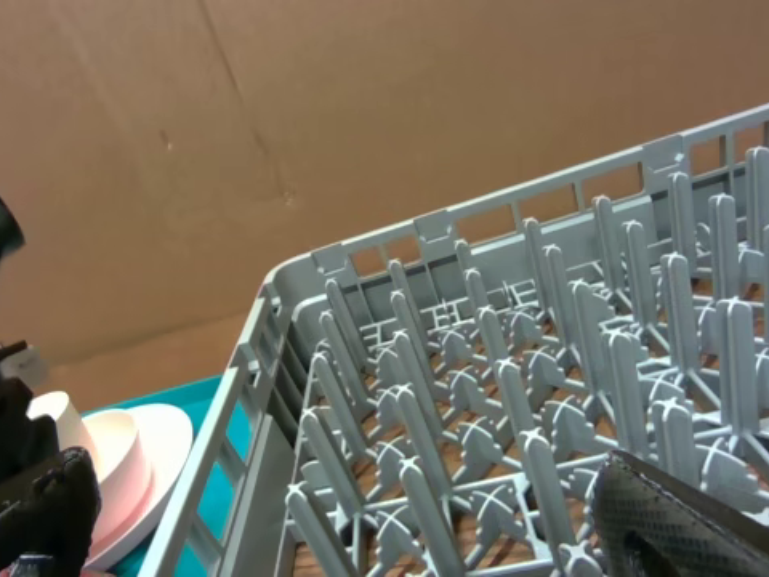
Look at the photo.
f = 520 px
- Left or right of the gripper: the plate at <132, 457>? Reply in plain English.
- Relative to the end effector, the plate at <132, 457> falls on the left.
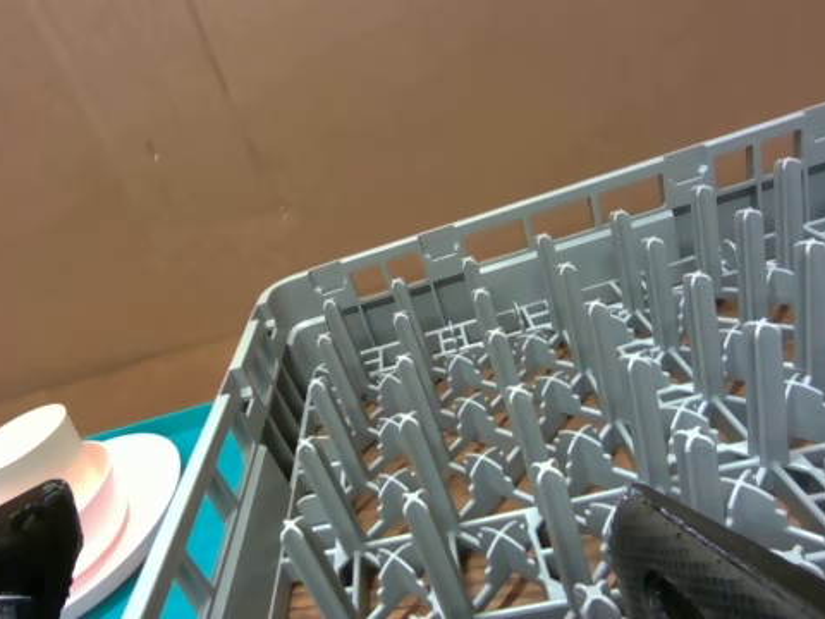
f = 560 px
- Left or right of the gripper: the cup at <30, 456>? Reply in plain English.
- Relative to the end effector, the cup at <30, 456> falls on the left.
